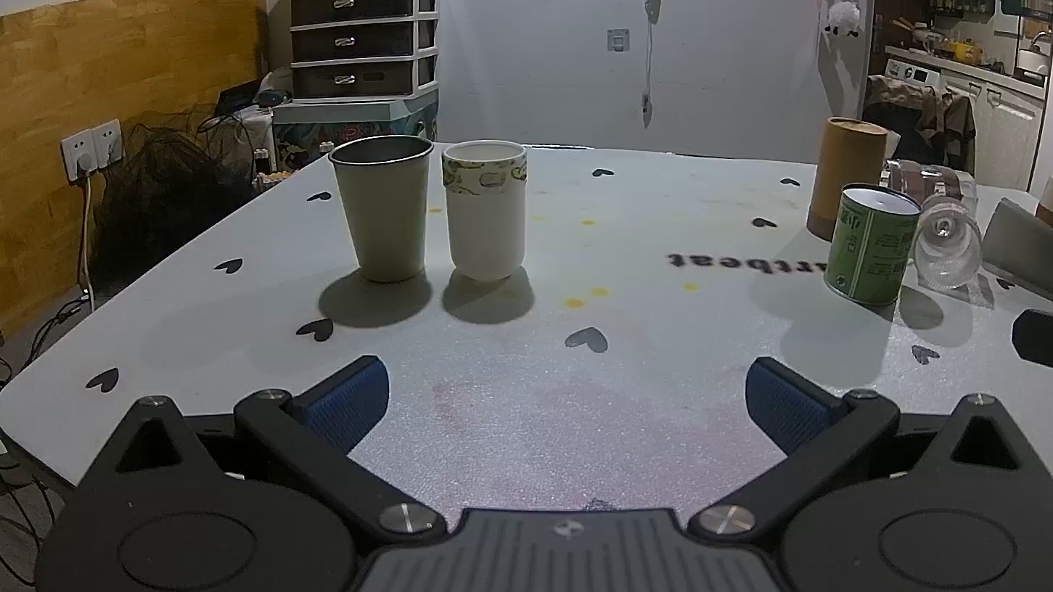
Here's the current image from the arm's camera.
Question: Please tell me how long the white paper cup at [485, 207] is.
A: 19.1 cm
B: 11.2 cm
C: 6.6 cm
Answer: B: 11.2 cm

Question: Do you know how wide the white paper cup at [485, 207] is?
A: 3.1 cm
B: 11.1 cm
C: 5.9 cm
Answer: C: 5.9 cm

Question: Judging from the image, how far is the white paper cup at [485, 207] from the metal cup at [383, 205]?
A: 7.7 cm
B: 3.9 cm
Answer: A: 7.7 cm

